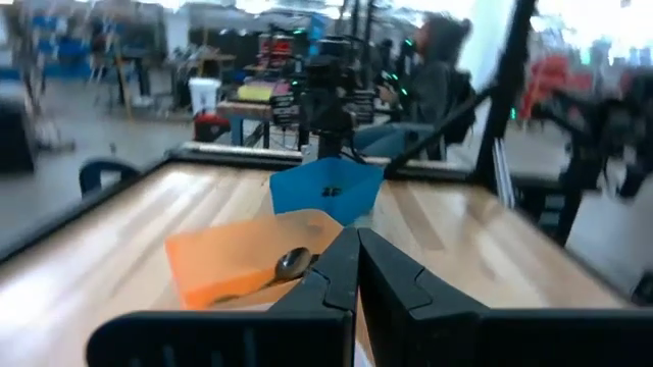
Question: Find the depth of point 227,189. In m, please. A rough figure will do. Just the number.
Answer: 0.65

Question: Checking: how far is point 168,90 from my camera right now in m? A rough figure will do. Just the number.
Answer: 5.00

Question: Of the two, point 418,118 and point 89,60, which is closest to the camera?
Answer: point 418,118

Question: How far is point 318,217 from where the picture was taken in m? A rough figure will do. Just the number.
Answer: 0.42

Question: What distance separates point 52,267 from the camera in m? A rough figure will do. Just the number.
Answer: 0.38

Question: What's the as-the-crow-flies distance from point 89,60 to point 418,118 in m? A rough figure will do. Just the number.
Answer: 5.02

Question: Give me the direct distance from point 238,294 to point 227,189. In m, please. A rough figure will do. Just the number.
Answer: 0.32

